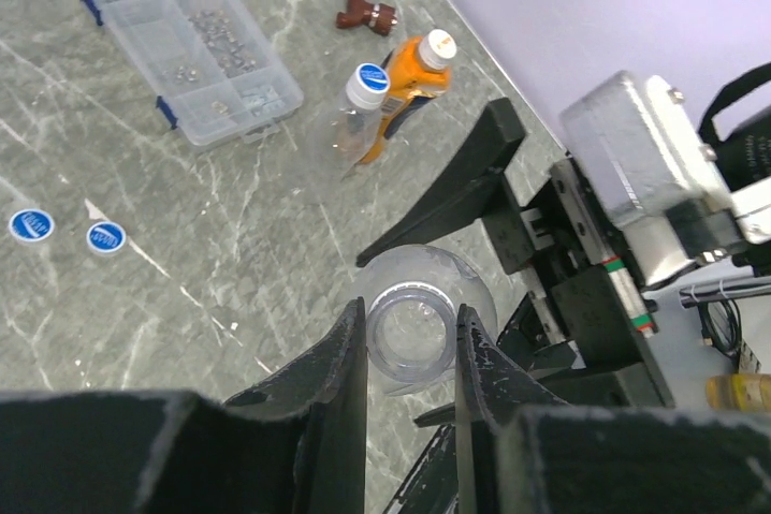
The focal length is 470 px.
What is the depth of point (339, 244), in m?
0.551
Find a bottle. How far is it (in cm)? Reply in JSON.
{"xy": [416, 63], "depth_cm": 42.9}
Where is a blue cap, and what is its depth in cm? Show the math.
Position in the image: (30, 225)
Edge pixels: (31, 208), (31, 243)
Apparent span = 243 - 208 = 35 px
Physical span ≈ 3.0 cm
Distance = focal length · physical span / apparent span = 470 · 3.0 / 35 = 40.3 cm
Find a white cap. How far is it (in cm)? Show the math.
Position in the image: (438, 45)
Edge pixels: (424, 63), (451, 37)
Apparent span = √((451 - 424)² + (63 - 37)²) = 37 px
Physical span ≈ 3.4 cm
Distance = focal length · physical span / apparent span = 470 · 3.4 / 37 = 43.2 cm
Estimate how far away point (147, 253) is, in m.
0.442
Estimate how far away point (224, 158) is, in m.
0.503
